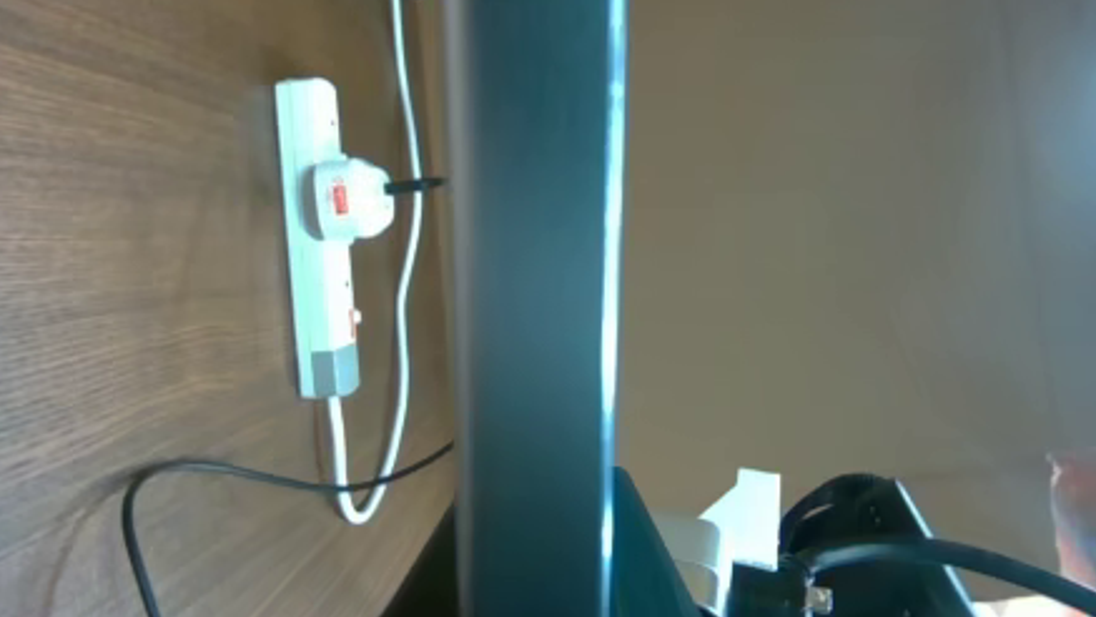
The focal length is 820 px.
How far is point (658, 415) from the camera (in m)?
0.898
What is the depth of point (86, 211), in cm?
32.0
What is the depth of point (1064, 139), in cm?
87.1
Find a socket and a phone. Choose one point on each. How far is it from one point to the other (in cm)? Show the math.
Socket: at (327, 254), depth ≈ 51.0 cm
Phone: at (535, 141), depth ≈ 5.3 cm
Difference across the image ≈ 14.5 cm
Depth difference = 51.0 − 5.3 = 45.7 cm
Total distance = √(difference across the image² + depth difference²) = √(14.5² + 45.7²) = 47.9 cm
